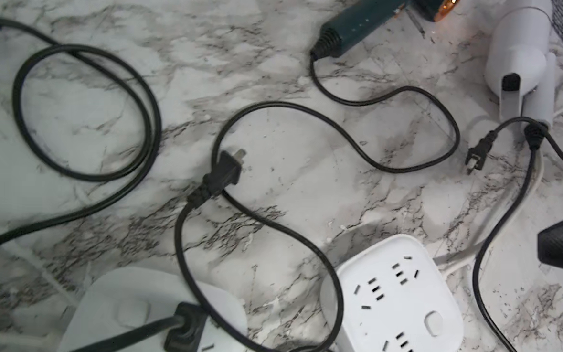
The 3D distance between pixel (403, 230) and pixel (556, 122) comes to 0.306 m.
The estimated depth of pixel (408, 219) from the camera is 0.290 m.
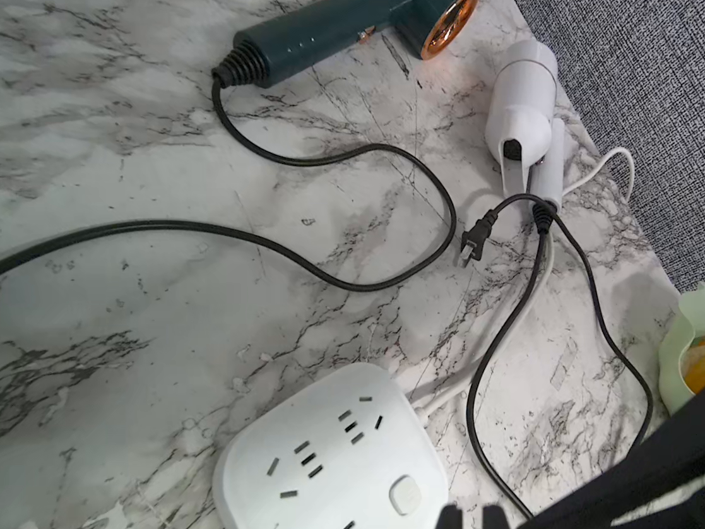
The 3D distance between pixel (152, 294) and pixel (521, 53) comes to 0.370 m.
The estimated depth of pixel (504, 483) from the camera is 0.256 m.
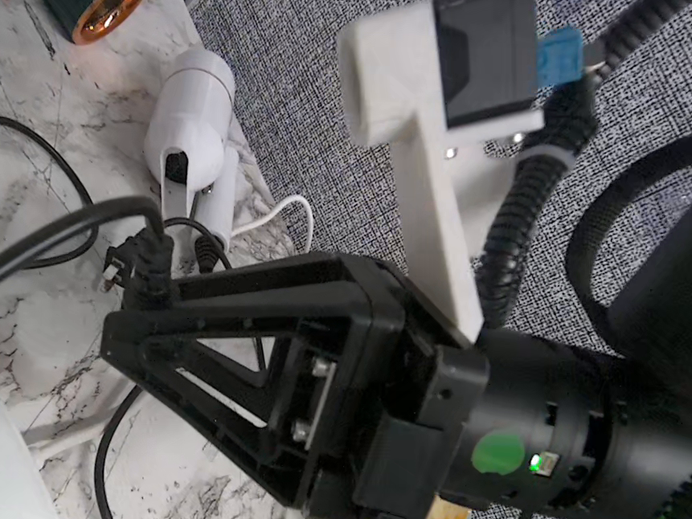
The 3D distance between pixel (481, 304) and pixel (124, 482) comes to 0.211 m.
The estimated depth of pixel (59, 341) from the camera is 0.265 m.
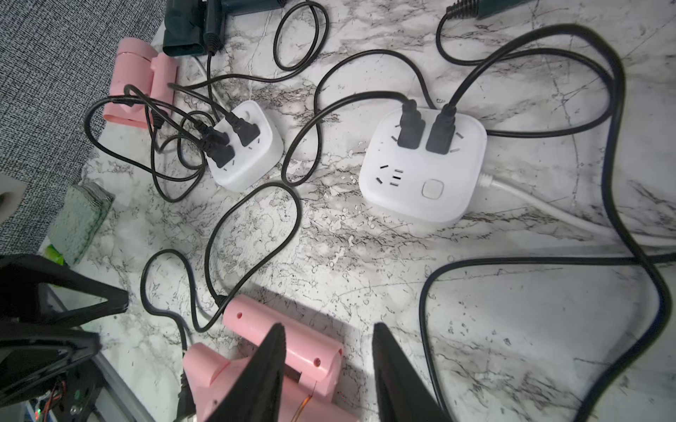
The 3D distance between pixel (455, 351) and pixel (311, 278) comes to 0.140 m.
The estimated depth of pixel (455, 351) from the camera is 0.190 m.
